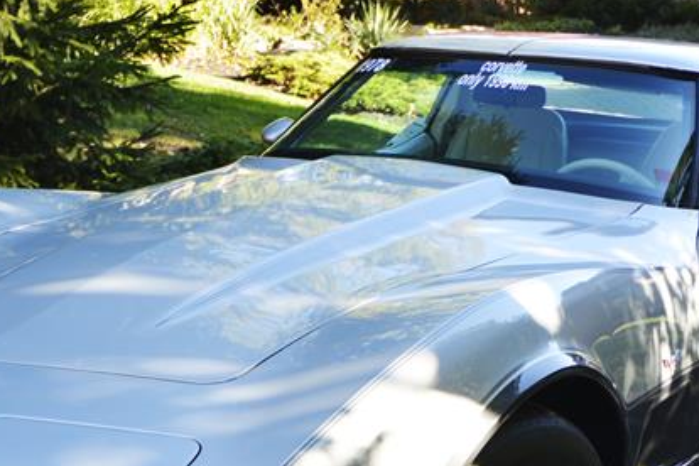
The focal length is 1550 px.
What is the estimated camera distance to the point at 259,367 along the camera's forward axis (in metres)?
3.22

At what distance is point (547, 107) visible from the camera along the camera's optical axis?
190 inches

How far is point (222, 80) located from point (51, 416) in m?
13.5

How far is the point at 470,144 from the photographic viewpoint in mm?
4842

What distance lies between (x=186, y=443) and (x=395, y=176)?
1870mm

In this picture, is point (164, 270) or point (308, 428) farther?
point (164, 270)

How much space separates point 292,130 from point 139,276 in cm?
160

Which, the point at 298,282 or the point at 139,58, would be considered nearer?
the point at 298,282

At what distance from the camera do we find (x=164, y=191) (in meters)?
4.69

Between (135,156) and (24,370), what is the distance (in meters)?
4.81

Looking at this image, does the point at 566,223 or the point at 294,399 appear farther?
the point at 566,223

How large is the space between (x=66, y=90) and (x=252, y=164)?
106 inches

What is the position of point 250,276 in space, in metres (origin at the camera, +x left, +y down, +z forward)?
(0.24, 0.10, 3.70)

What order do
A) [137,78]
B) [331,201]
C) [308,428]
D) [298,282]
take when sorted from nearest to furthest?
1. [308,428]
2. [298,282]
3. [331,201]
4. [137,78]

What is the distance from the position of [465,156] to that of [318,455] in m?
2.05

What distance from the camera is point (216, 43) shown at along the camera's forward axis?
1701cm

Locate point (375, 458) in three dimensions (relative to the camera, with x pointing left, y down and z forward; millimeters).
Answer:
(-51, 436, 2987)

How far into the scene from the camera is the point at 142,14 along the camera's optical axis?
25.5 feet

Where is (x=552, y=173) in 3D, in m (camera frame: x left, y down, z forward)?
(-0.60, -0.18, 4.67)

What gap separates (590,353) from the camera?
3.68 m

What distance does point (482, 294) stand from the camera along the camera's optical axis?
3.57m

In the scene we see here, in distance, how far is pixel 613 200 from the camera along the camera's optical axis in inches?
178

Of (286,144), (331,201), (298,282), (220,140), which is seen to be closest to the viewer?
(298,282)
